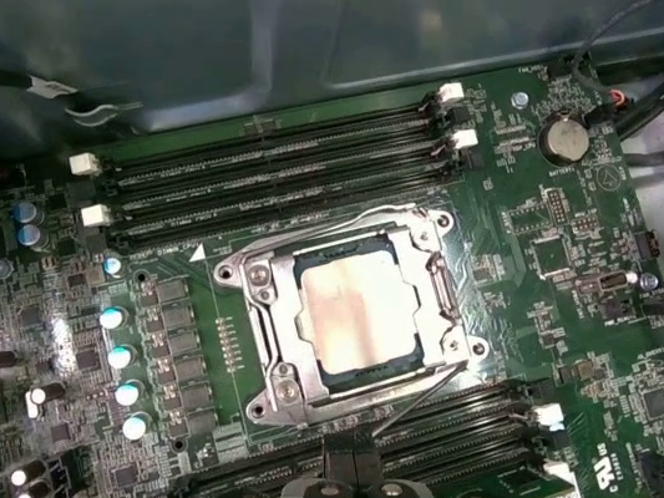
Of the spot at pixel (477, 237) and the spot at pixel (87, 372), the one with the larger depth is the spot at pixel (477, 237).
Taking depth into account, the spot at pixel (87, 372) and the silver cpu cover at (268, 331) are 70 millimetres apart.
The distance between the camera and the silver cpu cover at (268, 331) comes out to 192 millimetres.
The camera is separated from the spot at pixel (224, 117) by 208 millimetres.
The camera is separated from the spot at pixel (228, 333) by 194 millimetres.
